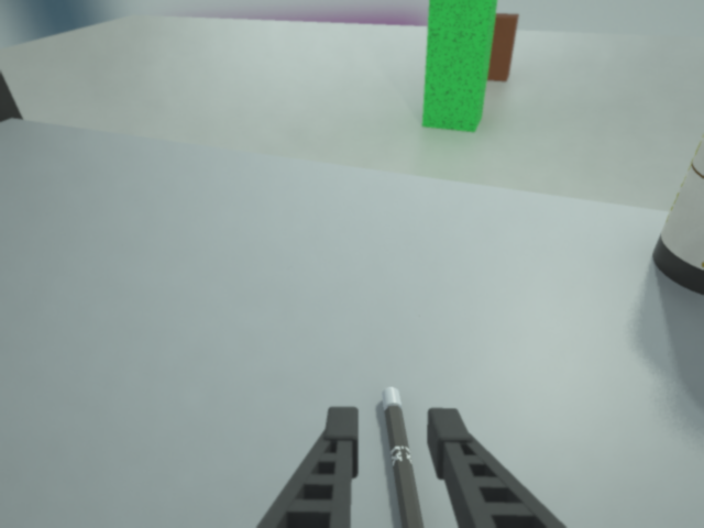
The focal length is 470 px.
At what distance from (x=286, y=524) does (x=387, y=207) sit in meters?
0.27

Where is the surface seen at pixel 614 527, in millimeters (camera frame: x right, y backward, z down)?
(91, -163, 92)

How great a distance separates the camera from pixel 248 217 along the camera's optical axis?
33.8 cm

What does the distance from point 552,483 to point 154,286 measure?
22.8 centimetres

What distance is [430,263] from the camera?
28.7 centimetres

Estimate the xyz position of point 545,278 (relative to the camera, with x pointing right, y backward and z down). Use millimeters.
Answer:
(112, -272, 9)

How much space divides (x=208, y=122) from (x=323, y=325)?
2.48 meters

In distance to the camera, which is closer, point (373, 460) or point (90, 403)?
point (373, 460)

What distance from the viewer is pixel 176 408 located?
0.21 meters

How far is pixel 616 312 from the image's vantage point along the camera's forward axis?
24.7 centimetres

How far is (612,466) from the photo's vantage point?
0.593 ft

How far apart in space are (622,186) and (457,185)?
67.60 inches

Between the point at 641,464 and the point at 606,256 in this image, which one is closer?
the point at 641,464

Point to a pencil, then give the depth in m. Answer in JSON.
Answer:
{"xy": [402, 461], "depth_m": 0.178}

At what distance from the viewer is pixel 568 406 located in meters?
0.20

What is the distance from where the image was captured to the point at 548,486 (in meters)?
0.17

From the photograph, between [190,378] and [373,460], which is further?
[190,378]

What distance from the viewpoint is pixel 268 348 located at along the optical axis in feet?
0.77
